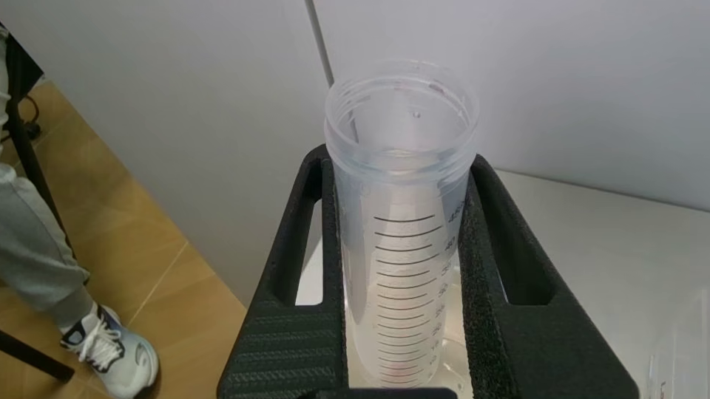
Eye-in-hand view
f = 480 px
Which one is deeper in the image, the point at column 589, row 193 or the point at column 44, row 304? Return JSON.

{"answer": "point at column 44, row 304"}

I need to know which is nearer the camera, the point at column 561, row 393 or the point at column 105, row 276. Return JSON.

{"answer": "point at column 561, row 393"}

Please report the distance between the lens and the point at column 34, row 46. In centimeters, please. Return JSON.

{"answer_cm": 52.1}

